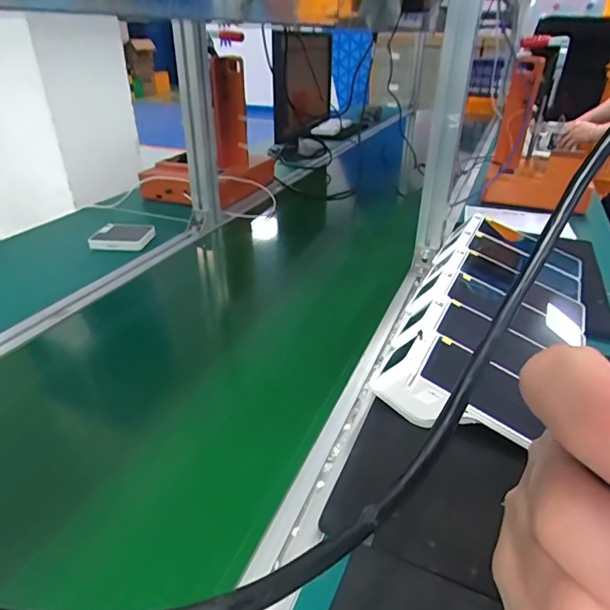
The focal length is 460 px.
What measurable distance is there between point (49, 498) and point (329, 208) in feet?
6.603

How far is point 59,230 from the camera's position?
1.035 meters

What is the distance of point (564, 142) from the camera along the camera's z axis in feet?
4.524

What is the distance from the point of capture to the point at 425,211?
2.375 feet

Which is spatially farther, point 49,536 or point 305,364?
point 49,536

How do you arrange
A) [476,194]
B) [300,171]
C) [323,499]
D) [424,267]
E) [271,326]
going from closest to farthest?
[323,499], [424,267], [476,194], [300,171], [271,326]

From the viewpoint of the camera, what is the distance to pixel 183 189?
3.361 feet

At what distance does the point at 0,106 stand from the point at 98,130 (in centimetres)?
32.9

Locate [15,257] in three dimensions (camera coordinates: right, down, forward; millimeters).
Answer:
(-641, -104, 1021)

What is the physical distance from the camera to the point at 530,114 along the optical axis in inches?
41.13

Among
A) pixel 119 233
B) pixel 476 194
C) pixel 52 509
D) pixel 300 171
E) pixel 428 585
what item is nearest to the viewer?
pixel 428 585

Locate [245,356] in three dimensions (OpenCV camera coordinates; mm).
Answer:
(-207, 179, 1611)

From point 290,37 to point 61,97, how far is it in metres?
1.030

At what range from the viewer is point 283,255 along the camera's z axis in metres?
1.348

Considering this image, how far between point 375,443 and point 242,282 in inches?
39.25

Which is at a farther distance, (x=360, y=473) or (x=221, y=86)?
(x=221, y=86)

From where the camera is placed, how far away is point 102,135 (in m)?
1.787

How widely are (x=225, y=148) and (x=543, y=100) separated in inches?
28.64

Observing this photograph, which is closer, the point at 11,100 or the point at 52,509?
the point at 11,100

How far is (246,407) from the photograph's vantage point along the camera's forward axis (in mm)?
2407

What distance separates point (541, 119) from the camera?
41.44 inches

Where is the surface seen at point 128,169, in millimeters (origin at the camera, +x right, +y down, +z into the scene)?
(-731, -562, 1912)

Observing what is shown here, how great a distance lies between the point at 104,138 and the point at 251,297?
953 millimetres
